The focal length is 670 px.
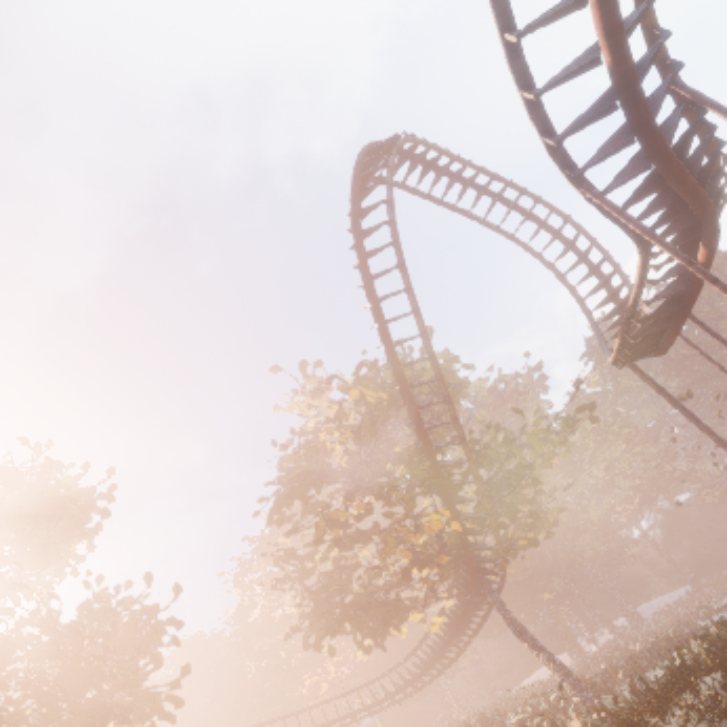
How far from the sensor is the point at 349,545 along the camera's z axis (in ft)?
101

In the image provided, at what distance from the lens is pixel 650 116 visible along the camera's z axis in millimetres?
12519

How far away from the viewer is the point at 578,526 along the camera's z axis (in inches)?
2858

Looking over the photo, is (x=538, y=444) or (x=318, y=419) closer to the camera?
(x=538, y=444)

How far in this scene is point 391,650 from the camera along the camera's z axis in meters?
71.1

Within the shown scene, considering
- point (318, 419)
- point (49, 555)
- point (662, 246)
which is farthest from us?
point (318, 419)

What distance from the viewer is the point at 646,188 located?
14.6 metres

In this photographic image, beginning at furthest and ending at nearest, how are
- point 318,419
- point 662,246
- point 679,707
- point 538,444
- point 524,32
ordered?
1. point 318,419
2. point 538,444
3. point 679,707
4. point 662,246
5. point 524,32

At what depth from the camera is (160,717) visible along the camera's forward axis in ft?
65.0

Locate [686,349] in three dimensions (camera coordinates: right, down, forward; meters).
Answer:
(33.52, -0.46, 78.60)

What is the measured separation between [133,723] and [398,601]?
40.5ft

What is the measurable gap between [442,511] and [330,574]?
312 inches

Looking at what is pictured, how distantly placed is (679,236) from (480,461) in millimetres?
14736

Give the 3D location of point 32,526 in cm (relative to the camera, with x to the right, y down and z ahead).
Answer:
(-1061, 524, 1970)

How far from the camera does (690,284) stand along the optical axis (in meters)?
19.4

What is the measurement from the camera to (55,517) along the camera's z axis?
70.8ft

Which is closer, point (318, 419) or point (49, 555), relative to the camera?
point (49, 555)

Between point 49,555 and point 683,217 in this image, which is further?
point 49,555

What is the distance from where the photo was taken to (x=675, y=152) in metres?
14.4

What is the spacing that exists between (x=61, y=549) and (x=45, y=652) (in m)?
4.99

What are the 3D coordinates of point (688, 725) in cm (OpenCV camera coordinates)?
(718, 825, 1530)

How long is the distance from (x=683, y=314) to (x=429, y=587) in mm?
14986

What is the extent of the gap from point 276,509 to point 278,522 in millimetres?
1757
